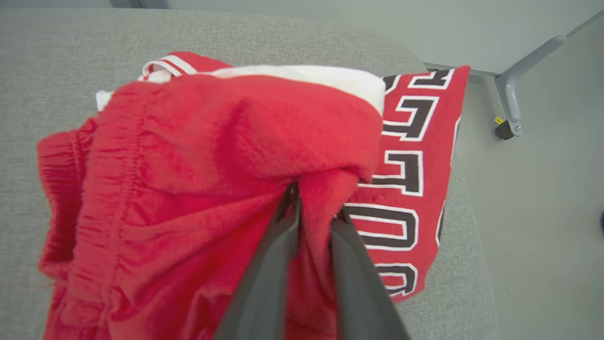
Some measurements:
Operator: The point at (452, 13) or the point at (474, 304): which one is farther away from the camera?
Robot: The point at (452, 13)
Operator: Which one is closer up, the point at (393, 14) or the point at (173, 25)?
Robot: The point at (173, 25)
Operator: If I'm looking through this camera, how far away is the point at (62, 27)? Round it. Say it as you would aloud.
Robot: Six inches
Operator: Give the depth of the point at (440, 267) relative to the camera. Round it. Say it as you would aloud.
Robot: Seven inches
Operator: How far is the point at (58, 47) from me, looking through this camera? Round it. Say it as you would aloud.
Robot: Six inches
